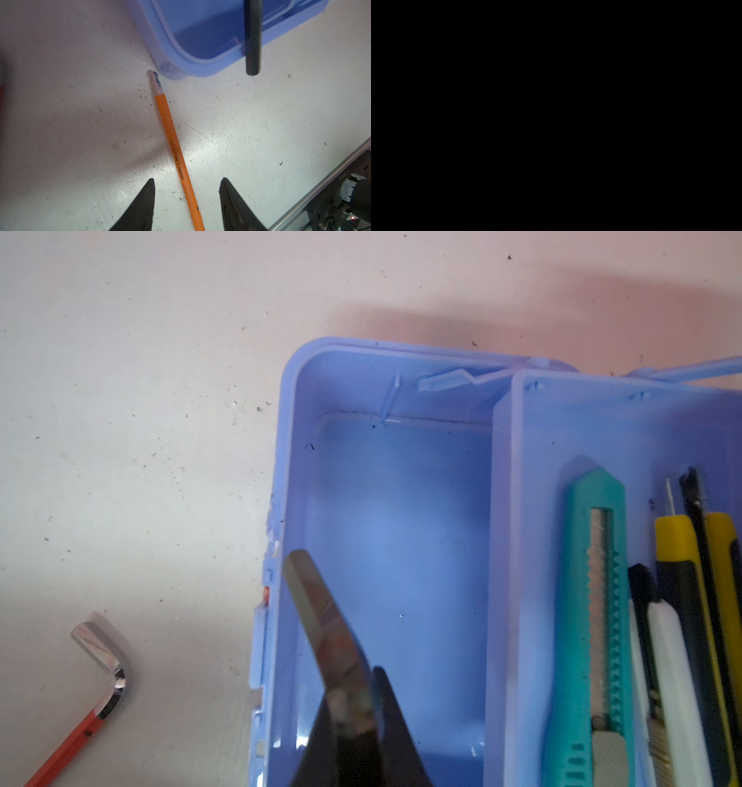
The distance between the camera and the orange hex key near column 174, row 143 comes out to 5.3in.
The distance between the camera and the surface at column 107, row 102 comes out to 4.9in.
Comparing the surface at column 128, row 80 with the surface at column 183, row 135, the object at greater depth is the surface at column 183, row 135.
